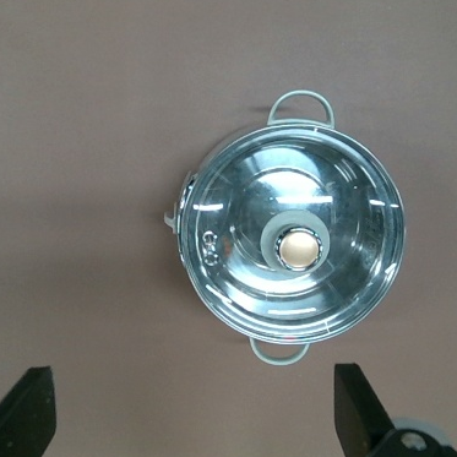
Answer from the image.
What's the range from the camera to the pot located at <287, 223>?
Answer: I'd say 48.0 cm.
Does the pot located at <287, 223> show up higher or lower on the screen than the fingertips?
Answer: The pot located at <287, 223> is higher in the photo.
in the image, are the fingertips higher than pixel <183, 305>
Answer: No.
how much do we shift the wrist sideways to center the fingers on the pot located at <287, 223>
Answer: Close to 7.6 cm right.
